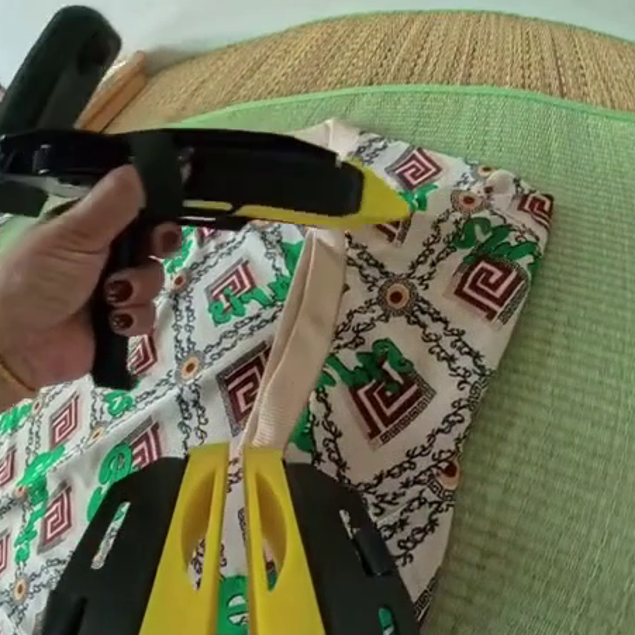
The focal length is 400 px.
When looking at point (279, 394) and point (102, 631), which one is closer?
point (102, 631)

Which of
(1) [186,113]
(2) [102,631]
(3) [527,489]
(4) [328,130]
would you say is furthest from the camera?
(1) [186,113]

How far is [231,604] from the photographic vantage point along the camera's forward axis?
0.535 feet

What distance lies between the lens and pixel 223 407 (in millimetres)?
246

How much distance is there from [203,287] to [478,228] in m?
0.208

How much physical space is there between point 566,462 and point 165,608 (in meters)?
0.196

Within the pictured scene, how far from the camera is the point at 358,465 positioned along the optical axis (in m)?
0.196

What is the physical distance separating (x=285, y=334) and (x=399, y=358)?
70 millimetres

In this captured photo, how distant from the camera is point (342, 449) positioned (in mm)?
203

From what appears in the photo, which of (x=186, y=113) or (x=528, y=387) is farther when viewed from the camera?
(x=186, y=113)

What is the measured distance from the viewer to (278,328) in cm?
25.2

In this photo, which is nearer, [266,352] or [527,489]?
[527,489]

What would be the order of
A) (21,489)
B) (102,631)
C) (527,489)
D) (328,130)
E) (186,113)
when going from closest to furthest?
1. (102,631)
2. (527,489)
3. (21,489)
4. (328,130)
5. (186,113)

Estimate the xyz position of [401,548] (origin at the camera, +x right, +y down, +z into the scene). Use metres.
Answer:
(0.045, 0.105, 0.165)

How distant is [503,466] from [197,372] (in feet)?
0.661

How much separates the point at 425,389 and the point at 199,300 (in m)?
0.188

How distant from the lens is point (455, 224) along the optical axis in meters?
0.278

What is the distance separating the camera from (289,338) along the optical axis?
24.4cm

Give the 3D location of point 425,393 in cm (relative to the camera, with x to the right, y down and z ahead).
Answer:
(5.9, 3.8, 21.1)

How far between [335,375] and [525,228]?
0.543 ft

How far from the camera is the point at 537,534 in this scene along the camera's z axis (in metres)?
0.156

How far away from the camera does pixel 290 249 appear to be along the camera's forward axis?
0.311 metres

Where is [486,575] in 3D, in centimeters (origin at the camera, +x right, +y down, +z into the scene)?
(8.6, 11.0, 15.2)
